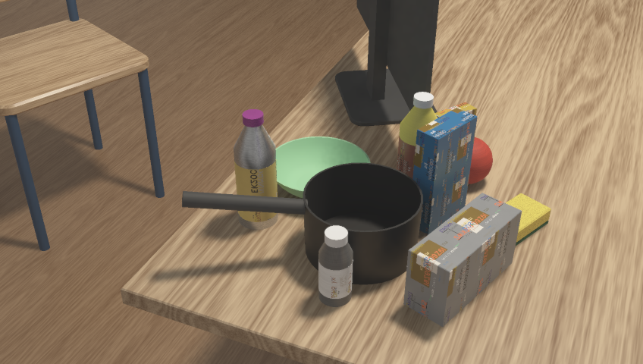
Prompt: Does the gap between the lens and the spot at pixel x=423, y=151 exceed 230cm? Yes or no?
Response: No

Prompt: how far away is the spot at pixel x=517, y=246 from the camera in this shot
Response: 112.4cm

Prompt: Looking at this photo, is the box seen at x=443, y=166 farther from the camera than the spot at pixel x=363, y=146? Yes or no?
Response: No

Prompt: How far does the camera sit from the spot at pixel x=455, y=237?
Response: 98.7cm

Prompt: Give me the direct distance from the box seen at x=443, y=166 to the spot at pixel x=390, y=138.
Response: 29.9cm

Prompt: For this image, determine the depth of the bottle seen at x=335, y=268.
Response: 97.6cm

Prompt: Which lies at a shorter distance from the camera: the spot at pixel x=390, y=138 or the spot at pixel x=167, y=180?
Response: The spot at pixel x=390, y=138

